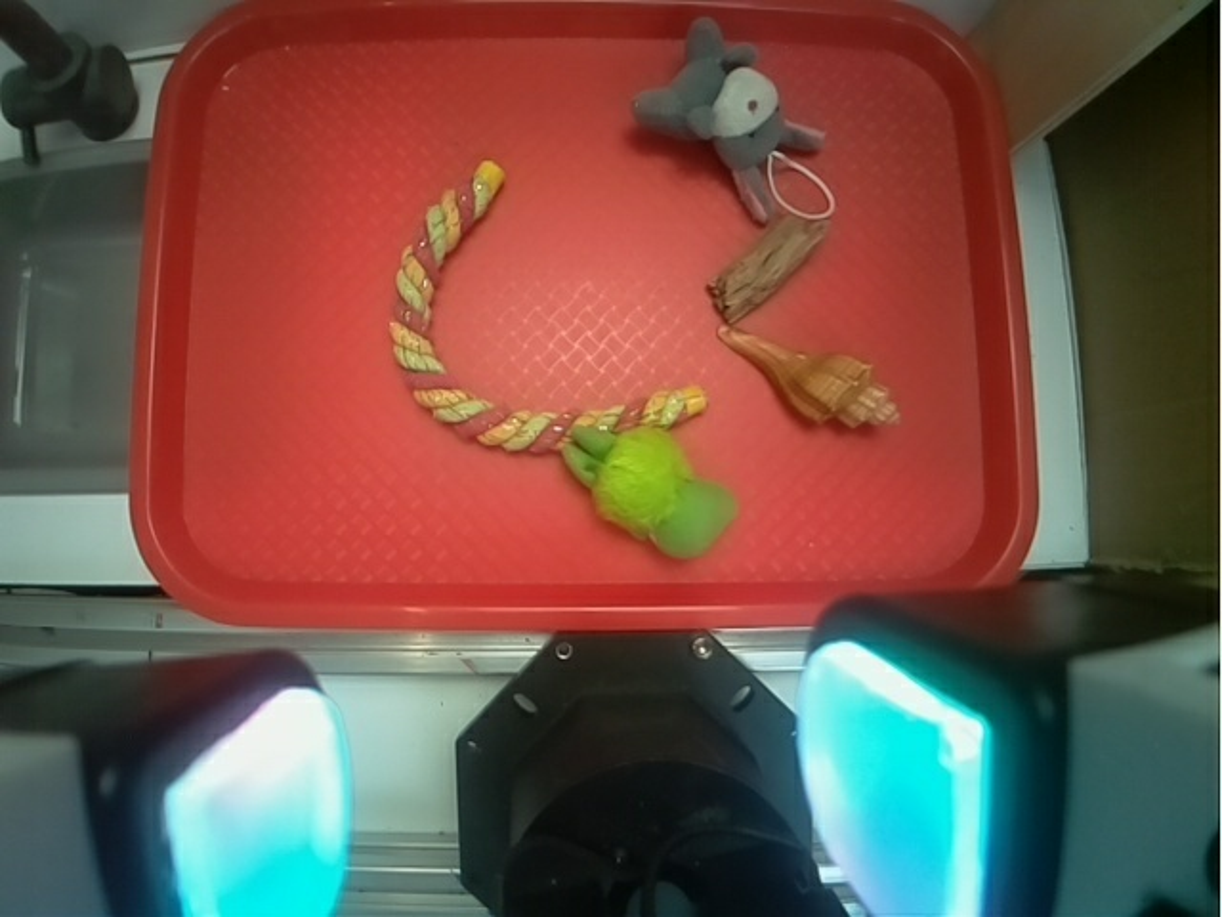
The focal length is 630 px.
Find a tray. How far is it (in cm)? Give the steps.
Position in the image: (270, 553)
Opposite edges: (140, 316), (1022, 316)
Apparent size = 1022 - 140 = 882 px
Physical size ≈ 41.4 cm
Depth = focal length × physical size / apparent size = 630 × 41.4 / 882 = 29.6 cm
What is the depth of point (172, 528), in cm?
28.2
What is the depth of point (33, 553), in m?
0.288
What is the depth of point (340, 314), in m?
0.294
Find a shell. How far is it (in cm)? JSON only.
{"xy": [818, 383], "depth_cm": 26.8}
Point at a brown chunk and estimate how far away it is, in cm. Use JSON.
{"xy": [768, 270], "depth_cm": 27.9}
